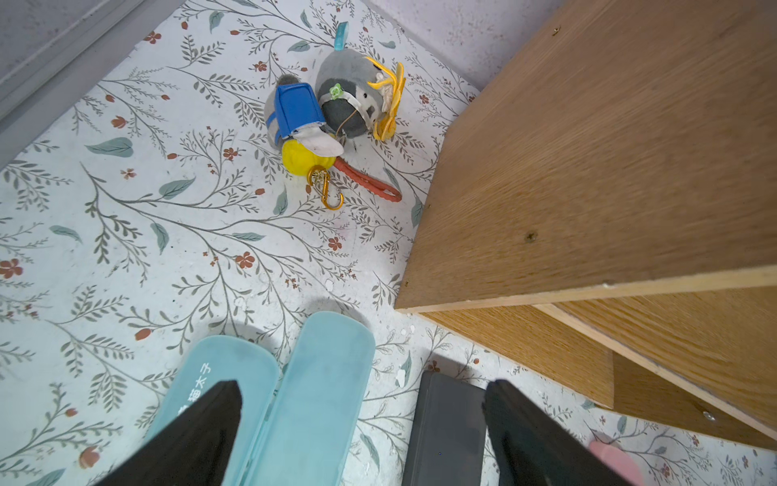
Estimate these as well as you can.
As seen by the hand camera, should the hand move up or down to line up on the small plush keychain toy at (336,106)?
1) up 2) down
1
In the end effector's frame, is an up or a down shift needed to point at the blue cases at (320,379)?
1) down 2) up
1
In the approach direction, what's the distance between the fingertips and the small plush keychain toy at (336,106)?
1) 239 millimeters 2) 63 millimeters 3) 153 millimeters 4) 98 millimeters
1
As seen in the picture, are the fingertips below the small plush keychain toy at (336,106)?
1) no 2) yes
2
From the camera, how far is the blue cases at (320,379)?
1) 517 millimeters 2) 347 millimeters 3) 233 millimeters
3
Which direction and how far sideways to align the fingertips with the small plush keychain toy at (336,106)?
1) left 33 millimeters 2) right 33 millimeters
1
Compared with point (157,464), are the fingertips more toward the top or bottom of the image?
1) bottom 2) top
2
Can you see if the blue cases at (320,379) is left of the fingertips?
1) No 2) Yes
2
